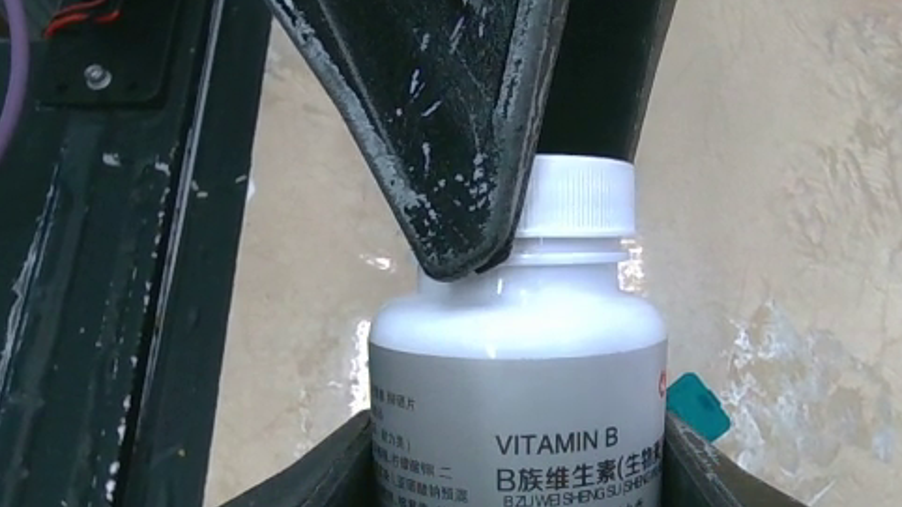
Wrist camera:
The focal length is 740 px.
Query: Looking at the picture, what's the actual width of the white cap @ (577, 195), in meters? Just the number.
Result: 0.012
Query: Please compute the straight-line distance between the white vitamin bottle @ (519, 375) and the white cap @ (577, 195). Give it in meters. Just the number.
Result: 0.027
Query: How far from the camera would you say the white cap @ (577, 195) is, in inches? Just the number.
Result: 4.1
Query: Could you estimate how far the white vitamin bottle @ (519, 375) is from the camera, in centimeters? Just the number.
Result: 10.1
